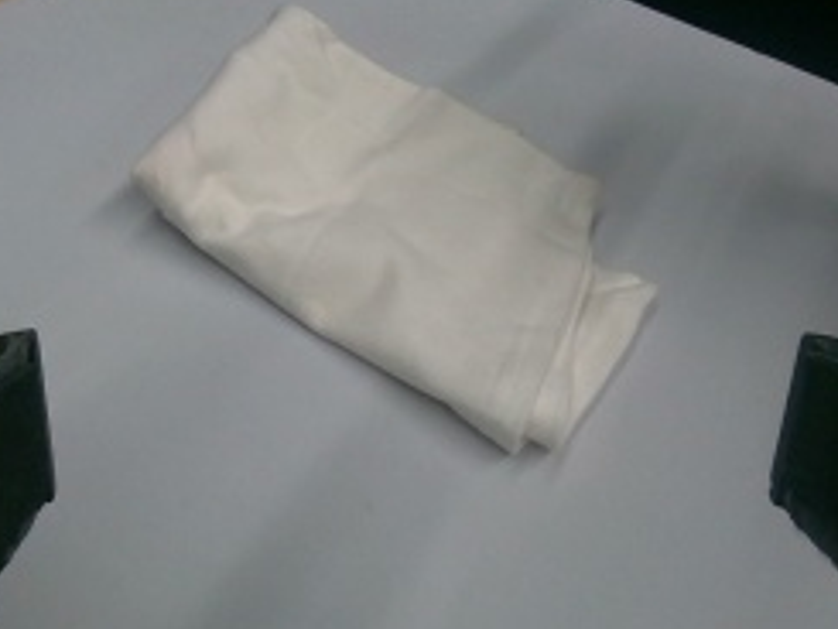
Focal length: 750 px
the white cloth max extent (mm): 211
